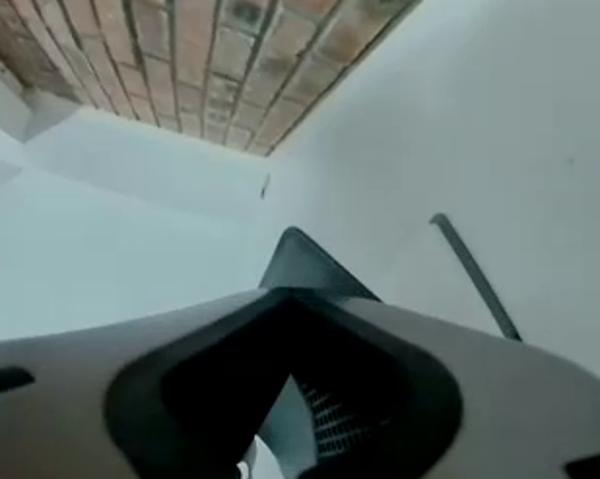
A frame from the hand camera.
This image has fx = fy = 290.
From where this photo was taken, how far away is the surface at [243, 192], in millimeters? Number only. 783
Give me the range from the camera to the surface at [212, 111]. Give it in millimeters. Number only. 533
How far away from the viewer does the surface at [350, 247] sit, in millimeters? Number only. 269
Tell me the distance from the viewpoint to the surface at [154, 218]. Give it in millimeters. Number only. 748
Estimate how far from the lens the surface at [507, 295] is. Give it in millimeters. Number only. 117
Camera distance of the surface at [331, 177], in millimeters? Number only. 343
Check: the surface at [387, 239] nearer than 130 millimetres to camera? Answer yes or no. No
